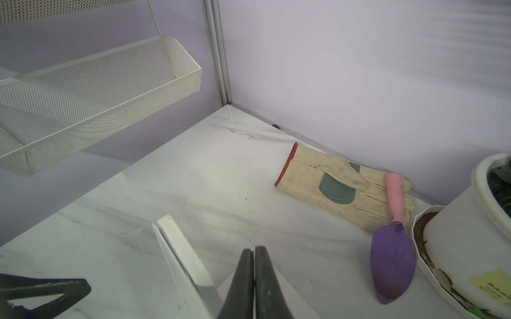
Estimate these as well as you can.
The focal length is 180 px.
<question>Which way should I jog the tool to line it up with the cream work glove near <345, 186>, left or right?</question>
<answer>right</answer>
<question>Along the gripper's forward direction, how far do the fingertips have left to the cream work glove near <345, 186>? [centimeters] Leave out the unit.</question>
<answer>24.4</answer>
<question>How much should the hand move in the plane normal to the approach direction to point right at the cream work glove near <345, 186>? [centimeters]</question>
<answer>right: 18.9 / down: 13.1</answer>
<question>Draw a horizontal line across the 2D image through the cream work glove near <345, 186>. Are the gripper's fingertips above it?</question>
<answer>no</answer>
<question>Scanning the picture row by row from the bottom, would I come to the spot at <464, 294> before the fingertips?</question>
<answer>yes</answer>
